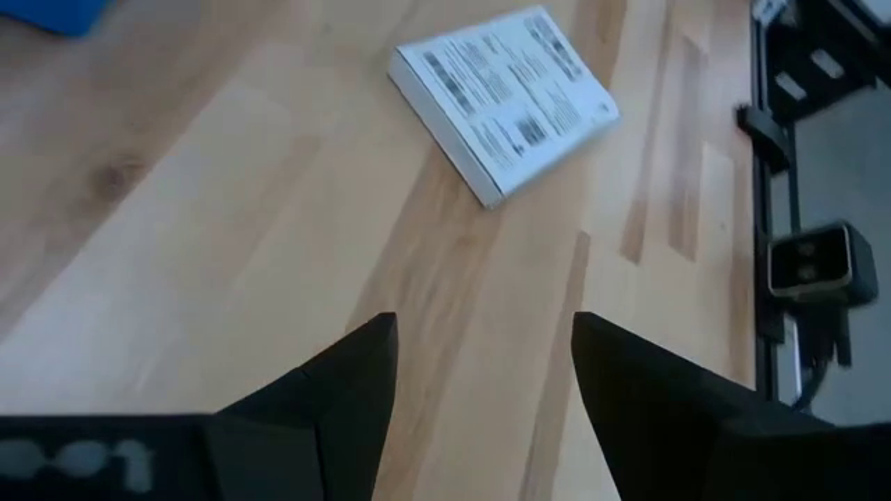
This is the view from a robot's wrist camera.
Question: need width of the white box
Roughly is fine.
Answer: ~8cm.

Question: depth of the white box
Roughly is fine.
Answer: ~23cm.

